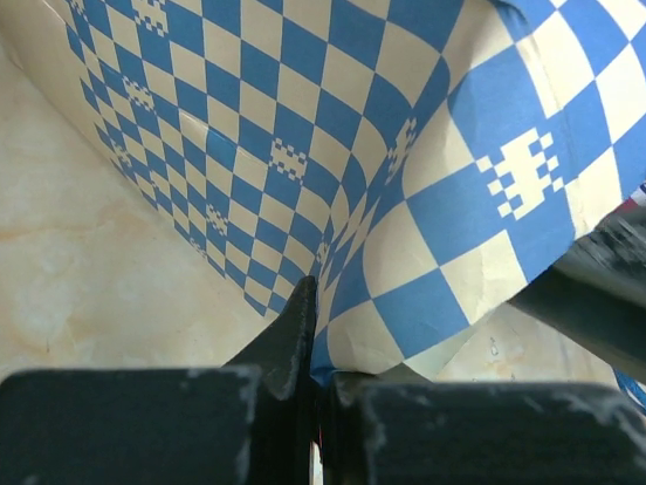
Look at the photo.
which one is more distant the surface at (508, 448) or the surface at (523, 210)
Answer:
the surface at (523, 210)
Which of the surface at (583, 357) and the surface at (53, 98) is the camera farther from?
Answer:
the surface at (583, 357)
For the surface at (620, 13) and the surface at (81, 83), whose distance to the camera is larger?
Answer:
the surface at (81, 83)
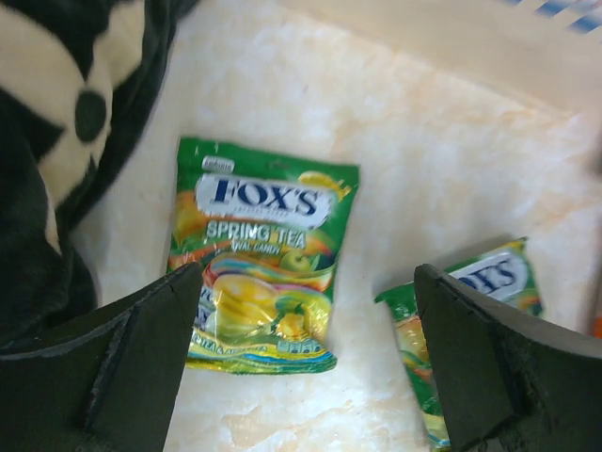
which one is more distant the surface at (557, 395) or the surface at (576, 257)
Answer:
the surface at (576, 257)
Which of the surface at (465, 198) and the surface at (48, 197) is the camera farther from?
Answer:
the surface at (465, 198)
